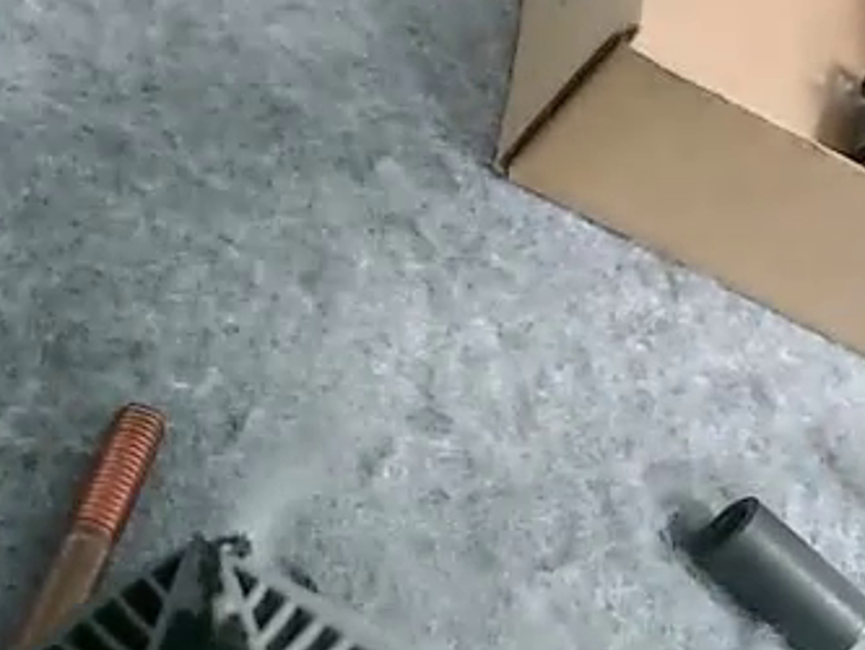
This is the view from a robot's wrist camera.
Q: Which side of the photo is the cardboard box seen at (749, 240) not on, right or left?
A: Left
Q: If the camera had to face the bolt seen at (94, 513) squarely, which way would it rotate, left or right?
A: Left
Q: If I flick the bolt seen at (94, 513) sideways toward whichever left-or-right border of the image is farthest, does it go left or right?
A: Right
